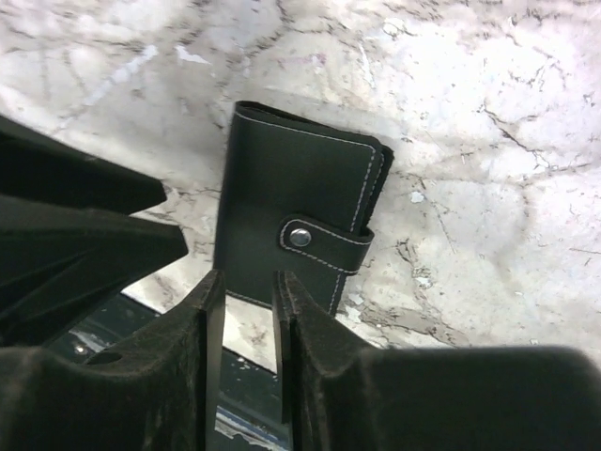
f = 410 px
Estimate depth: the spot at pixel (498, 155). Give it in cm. 17.6 cm.
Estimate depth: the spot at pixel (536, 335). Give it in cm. 20.5 cm.
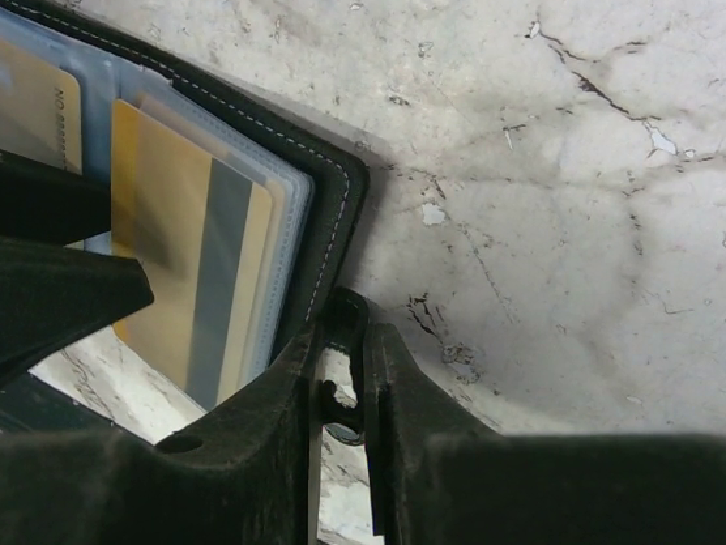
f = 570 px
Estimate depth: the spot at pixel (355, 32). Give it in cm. 12.0 cm.
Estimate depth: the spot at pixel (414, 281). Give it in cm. 14.5 cm.
